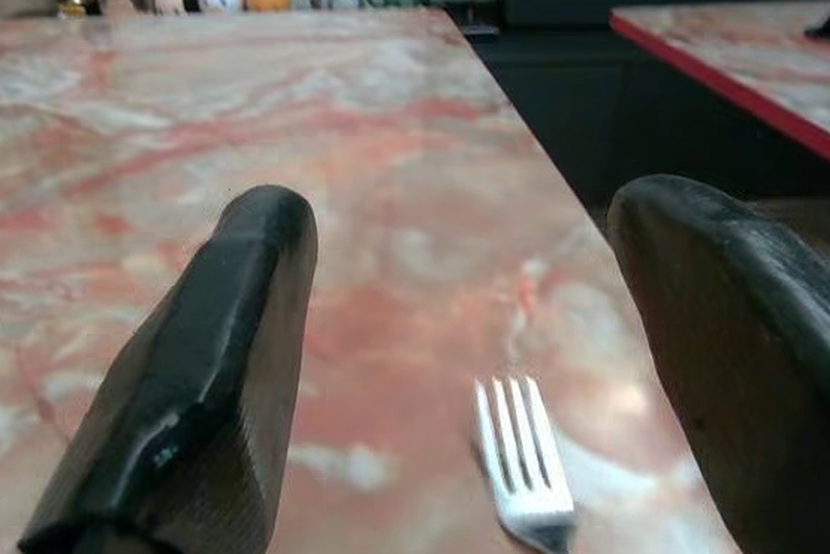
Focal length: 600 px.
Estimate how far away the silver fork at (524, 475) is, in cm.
20.3
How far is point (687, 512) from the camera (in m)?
0.189
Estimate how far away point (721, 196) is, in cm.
8.2
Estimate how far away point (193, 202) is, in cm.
36.4
